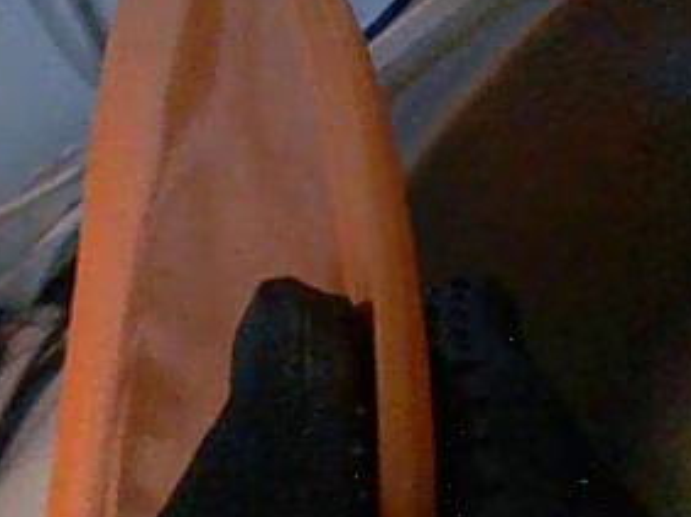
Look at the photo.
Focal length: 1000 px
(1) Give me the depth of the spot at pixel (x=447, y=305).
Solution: Around 8.4 centimetres.
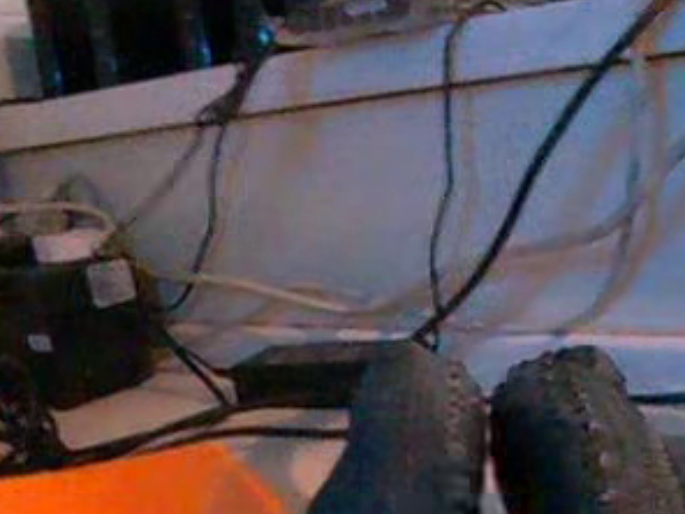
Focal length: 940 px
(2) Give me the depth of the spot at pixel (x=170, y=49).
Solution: Around 84.1 centimetres.
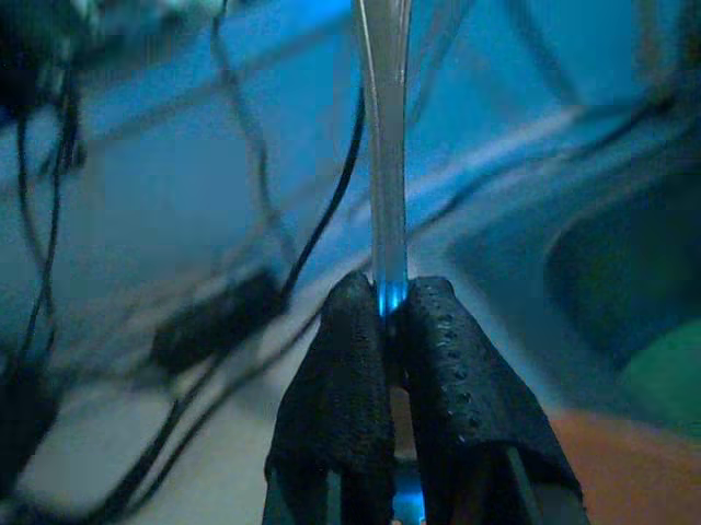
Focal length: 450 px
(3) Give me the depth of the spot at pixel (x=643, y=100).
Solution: Around 41.5 centimetres.
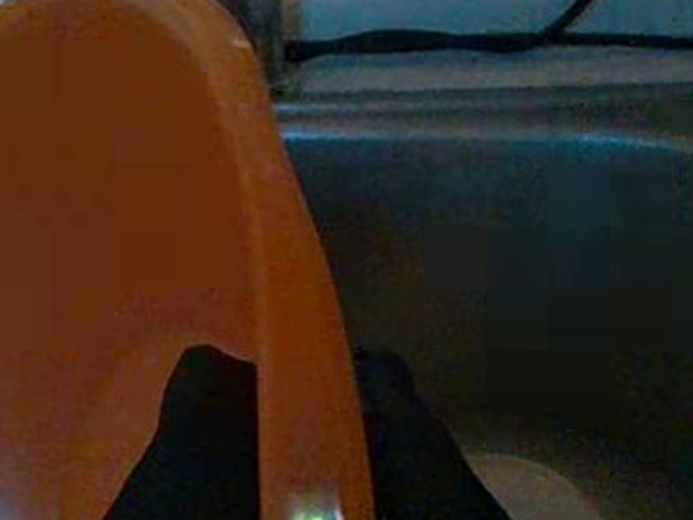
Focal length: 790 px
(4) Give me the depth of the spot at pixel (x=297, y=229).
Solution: Around 7.7 centimetres.
